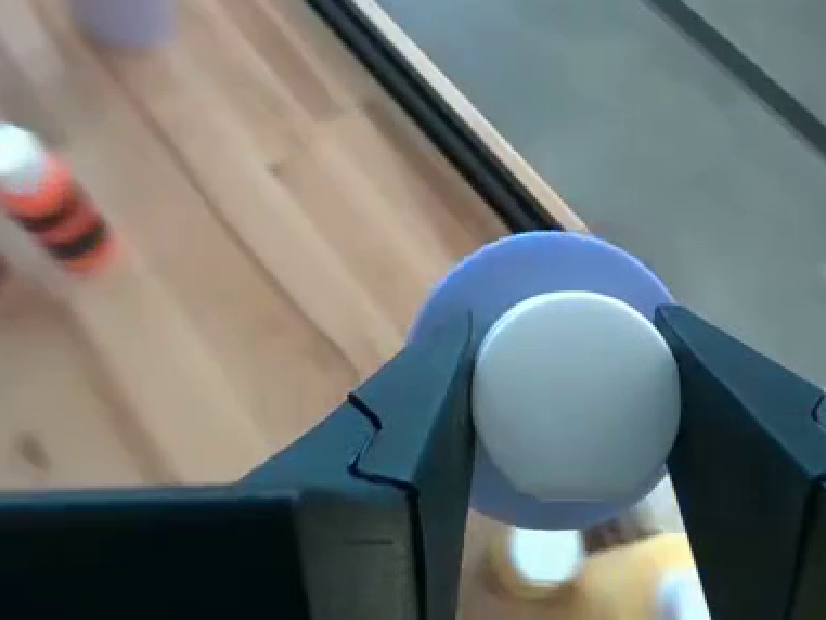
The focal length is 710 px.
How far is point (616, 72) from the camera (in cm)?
163.6
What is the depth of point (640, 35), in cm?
170.0
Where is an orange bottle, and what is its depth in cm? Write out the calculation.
Pixel: (27, 174)
Edge pixels: (15, 221), (68, 167)
Apparent size = √((68 − 15)² + (221 − 167)²) = 76 px
Actual size ≈ 3.5 cm
Distance = focal length × actual size ÷ apparent size = 710 × 3.5 ÷ 76 = 32.7 cm
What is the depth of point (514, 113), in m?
1.54
